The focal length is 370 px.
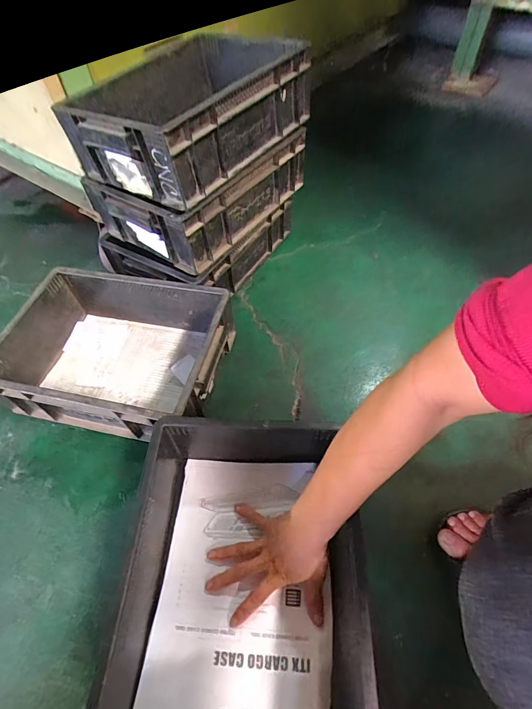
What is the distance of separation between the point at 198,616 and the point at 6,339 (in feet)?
1.62

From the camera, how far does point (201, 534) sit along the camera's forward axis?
495 mm

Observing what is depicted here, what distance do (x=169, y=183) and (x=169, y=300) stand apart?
200 millimetres

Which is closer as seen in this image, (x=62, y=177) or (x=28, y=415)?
(x=28, y=415)

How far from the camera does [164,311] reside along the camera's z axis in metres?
0.68

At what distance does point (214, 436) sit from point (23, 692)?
351 mm

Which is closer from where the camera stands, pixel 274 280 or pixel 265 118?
pixel 265 118

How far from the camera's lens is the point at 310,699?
0.39 m

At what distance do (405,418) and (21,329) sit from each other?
60.2 cm

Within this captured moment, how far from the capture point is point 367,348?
67.7 centimetres

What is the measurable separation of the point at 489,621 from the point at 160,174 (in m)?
0.56

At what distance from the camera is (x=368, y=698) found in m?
0.32

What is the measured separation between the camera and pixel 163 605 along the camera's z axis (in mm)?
444

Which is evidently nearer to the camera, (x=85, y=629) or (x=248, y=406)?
(x=85, y=629)

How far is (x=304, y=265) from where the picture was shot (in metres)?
0.81

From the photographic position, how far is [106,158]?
56.6cm

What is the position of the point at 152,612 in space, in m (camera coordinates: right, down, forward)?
(-0.134, 0.306, 0.439)

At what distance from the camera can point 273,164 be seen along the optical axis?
0.65 meters

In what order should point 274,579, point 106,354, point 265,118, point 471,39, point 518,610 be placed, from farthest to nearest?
point 471,39 > point 106,354 > point 265,118 > point 274,579 > point 518,610

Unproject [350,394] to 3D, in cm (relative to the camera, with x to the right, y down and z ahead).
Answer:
(14.1, 6.6, 61.5)

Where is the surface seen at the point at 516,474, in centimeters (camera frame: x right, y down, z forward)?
(33.9, 16.2, 50.0)

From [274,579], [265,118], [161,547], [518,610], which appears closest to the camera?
[518,610]

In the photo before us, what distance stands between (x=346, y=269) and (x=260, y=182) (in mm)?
265
